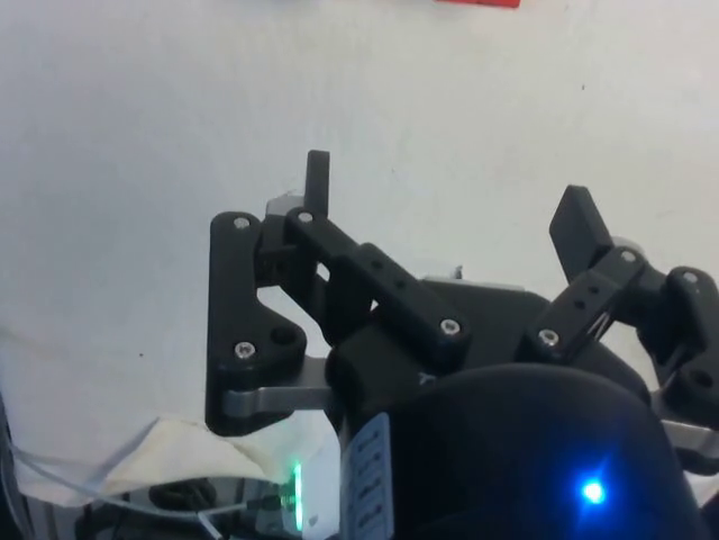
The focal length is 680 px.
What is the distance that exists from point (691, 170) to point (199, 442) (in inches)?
19.70

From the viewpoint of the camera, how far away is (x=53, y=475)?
69.1cm

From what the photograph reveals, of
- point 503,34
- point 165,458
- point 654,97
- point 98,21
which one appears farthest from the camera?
point 165,458

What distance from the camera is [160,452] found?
67.7cm

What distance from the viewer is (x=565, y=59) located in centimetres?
45.3

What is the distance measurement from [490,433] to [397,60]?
0.373 m

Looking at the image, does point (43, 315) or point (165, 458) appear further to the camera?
point (165, 458)

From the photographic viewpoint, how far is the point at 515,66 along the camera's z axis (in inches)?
17.86

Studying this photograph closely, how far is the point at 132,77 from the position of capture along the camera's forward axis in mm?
434

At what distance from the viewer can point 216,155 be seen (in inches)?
18.78

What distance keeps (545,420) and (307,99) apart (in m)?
0.378

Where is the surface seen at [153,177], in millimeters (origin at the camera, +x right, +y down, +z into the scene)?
(-147, -74, 484)

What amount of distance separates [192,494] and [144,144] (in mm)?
417

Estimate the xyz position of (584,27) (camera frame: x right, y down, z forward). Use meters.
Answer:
(0.143, -0.162, 0.440)

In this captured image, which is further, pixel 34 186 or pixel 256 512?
pixel 256 512

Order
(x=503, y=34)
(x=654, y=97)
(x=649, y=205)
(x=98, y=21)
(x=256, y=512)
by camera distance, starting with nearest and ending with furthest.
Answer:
(x=98, y=21)
(x=503, y=34)
(x=654, y=97)
(x=649, y=205)
(x=256, y=512)

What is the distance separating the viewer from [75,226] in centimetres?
50.6

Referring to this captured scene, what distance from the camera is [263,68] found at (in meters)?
0.438

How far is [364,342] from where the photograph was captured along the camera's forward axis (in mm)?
146

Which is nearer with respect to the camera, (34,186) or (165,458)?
(34,186)

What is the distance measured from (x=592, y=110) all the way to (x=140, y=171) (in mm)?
319

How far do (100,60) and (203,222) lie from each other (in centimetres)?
13.4

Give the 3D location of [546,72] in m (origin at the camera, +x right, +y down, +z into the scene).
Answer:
(0.123, -0.140, 0.459)
